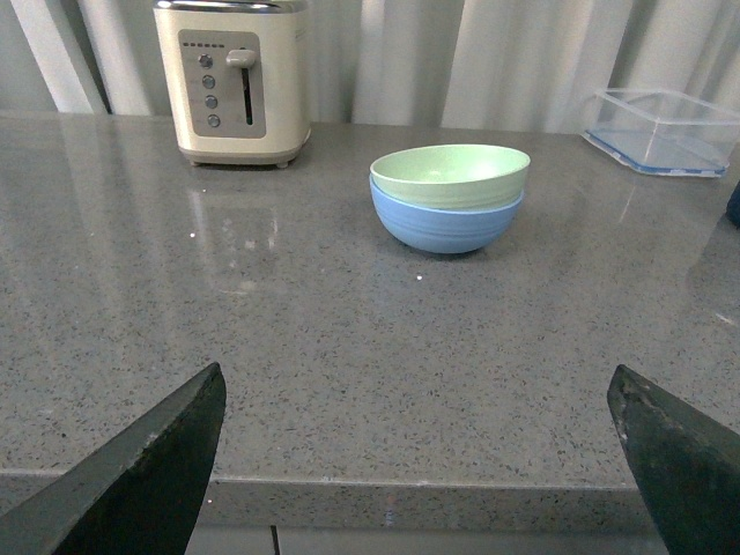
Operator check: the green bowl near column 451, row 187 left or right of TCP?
Right.
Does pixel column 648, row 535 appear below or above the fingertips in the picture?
Below.
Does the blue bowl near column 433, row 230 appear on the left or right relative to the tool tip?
Right.
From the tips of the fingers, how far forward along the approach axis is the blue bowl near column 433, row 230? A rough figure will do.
261 millimetres.
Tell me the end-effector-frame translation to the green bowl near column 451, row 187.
Right 53 millimetres, then down 41 millimetres, then forward 258 millimetres.
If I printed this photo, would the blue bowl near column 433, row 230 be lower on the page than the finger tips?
No.
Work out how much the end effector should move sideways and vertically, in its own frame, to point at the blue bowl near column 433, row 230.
Right 42 millimetres, then down 77 millimetres.
